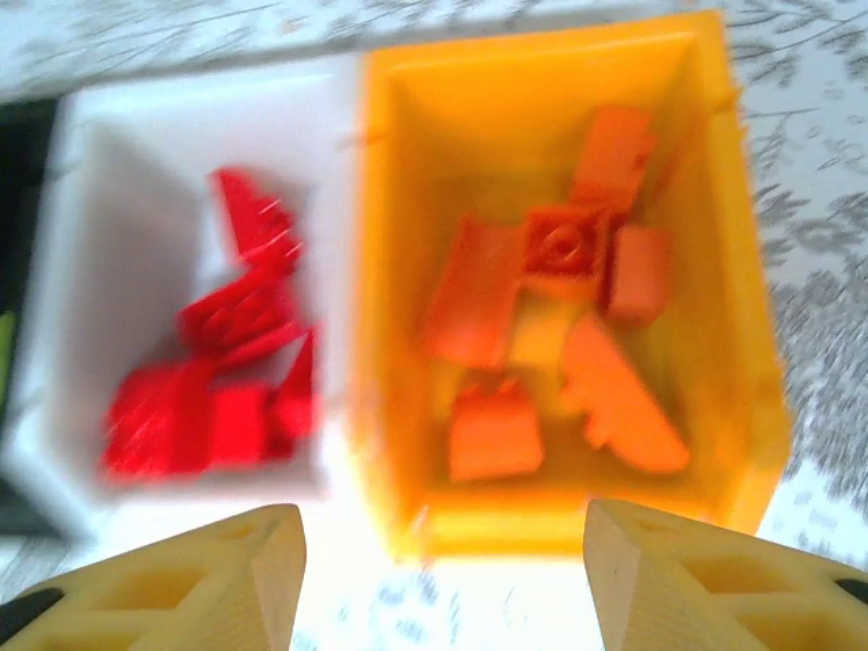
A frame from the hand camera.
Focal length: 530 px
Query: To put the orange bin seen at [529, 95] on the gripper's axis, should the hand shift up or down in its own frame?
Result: Up.
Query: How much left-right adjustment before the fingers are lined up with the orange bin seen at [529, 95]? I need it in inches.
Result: 1.3 inches to the right.
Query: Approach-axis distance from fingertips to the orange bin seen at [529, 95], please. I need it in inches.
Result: About 5.5 inches.
